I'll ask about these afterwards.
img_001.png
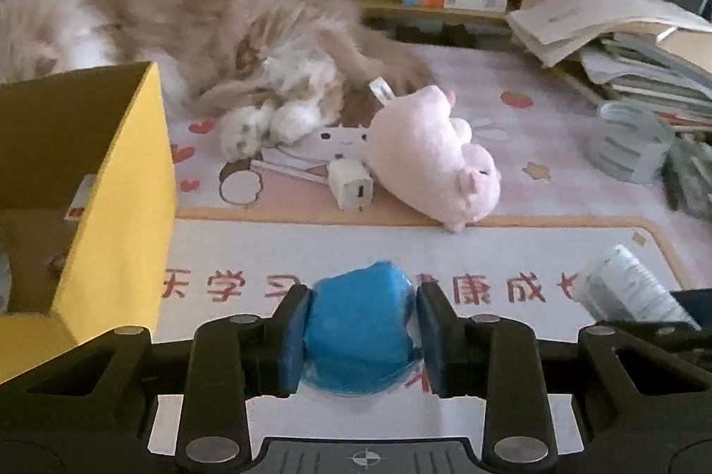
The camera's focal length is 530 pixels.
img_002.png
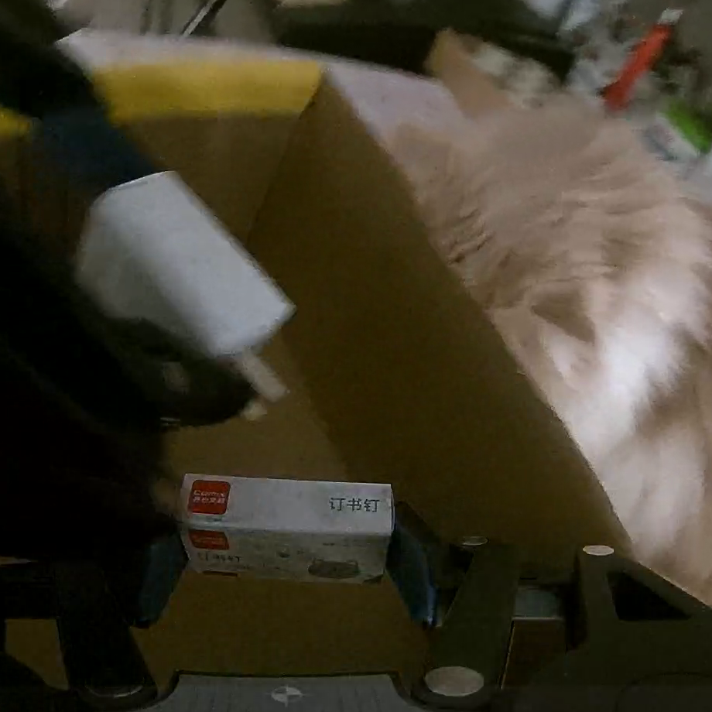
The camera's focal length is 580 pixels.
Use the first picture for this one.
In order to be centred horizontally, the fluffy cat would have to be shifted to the right.
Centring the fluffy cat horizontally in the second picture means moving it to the left.
